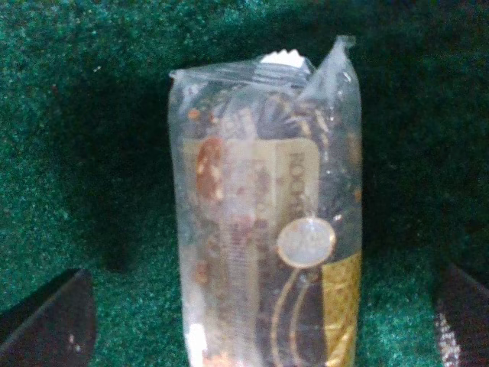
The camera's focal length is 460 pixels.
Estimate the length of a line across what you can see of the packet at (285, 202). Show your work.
Real size: about 4.5 cm
Endpoints: (177, 204), (361, 201)
Size in the image = sqrt((361 - 177)^2 + (204 - 201)^2) = 184 px
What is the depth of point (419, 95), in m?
0.122
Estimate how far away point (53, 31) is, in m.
0.133
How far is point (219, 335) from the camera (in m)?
0.111
